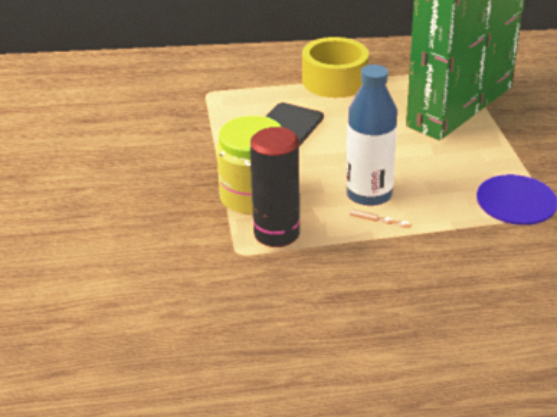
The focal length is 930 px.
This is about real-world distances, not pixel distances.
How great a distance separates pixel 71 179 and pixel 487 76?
0.568 metres

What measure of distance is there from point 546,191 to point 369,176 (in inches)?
8.98

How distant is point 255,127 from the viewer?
3.557ft

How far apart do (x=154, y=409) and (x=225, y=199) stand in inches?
11.96

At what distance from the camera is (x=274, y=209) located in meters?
1.019

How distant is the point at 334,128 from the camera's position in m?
1.255

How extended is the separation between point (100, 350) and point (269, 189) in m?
0.238

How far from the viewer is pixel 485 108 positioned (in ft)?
4.236

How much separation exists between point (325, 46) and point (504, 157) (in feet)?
1.090

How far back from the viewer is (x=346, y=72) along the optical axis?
4.253 ft

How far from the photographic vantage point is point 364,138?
105.9 centimetres

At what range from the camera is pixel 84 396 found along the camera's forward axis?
895 millimetres

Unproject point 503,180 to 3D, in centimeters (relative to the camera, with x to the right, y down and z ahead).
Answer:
(28.2, -3.5, 114.4)

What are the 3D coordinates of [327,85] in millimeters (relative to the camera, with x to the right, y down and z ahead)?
(70, -175, 1310)

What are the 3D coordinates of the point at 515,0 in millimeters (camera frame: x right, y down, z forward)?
(325, -285, 1233)

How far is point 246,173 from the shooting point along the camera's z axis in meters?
1.064

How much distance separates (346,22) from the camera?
1697 mm
